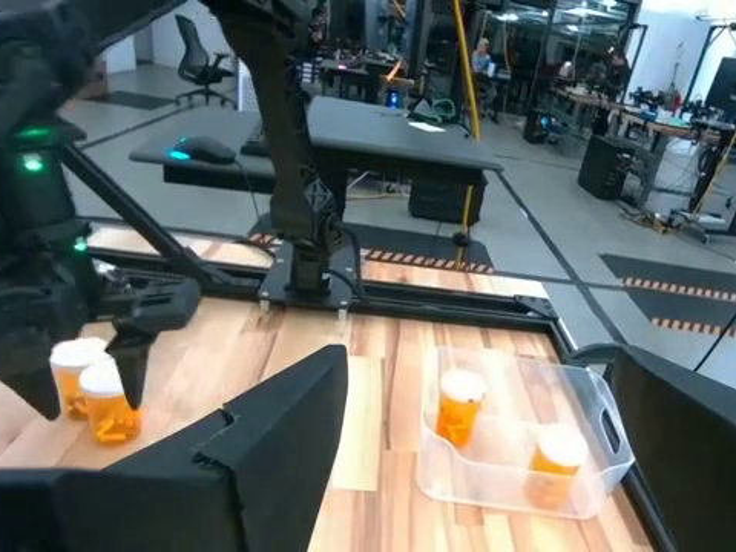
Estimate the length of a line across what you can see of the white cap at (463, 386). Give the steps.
Actual size ≈ 4.6 cm
Endpoints: (440, 386), (485, 386)
Size in pixels = 485 - 440 = 45 px
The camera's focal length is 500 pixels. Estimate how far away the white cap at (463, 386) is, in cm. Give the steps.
Depth = focal length * actual size / size in pixels = 500 * 4.6 / 45 = 51.1 cm
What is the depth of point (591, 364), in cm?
67.7
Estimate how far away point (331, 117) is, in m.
1.25
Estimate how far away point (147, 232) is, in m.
0.64
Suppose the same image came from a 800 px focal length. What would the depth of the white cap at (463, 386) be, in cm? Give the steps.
Depth = focal length * actual size / size in pixels = 800 * 4.6 / 45 = 81.8 cm
